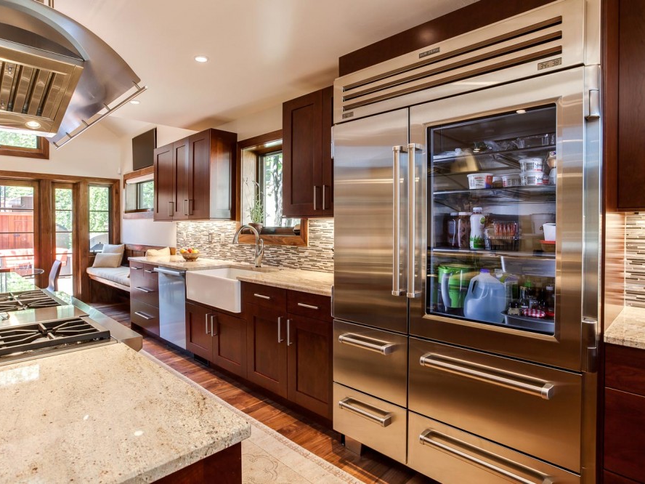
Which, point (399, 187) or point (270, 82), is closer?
point (399, 187)

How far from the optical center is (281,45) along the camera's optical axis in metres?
2.44

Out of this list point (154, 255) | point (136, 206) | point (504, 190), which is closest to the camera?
point (504, 190)

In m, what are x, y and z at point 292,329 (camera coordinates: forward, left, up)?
(2.61, 0.21, -0.59)

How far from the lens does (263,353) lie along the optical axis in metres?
2.85

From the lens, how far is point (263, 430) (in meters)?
2.45

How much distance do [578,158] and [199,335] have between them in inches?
124

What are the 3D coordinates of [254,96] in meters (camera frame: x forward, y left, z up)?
(3.41, 0.61, 1.29)

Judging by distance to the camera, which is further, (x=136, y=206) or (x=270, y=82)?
(x=136, y=206)

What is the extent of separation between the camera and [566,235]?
149 centimetres

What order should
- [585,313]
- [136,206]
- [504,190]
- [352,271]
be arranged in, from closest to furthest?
[585,313] → [504,190] → [352,271] → [136,206]

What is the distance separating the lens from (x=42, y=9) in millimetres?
1042

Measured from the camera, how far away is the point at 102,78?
4.52ft

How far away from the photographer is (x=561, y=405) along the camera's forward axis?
1.52m

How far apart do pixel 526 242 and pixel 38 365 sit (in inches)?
72.7

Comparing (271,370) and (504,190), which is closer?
(504,190)

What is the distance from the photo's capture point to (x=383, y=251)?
2.03 m

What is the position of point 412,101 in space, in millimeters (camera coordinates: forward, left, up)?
(1920, -444, 693)

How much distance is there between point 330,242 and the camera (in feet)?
10.6

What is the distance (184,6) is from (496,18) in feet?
5.02

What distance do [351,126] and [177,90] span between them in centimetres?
187

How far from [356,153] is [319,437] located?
173cm

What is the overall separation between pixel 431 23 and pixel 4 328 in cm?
219
